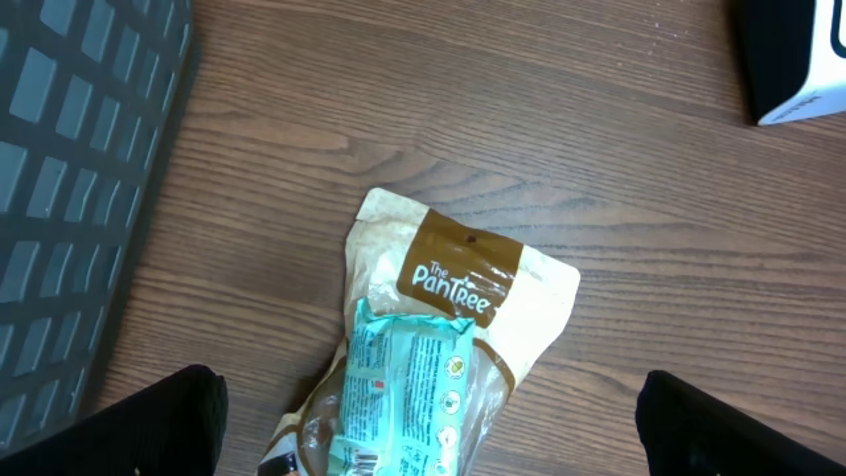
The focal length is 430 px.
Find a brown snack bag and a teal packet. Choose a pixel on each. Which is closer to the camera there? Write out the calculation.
Brown snack bag: at (432, 266), depth ≈ 27.1 cm
Teal packet: at (401, 418), depth ≈ 24.3 cm
Comparison: 24.3 < 27.1
Closer: teal packet
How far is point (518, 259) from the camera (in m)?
0.281
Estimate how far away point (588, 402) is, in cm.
30.9
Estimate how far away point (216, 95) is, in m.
0.305
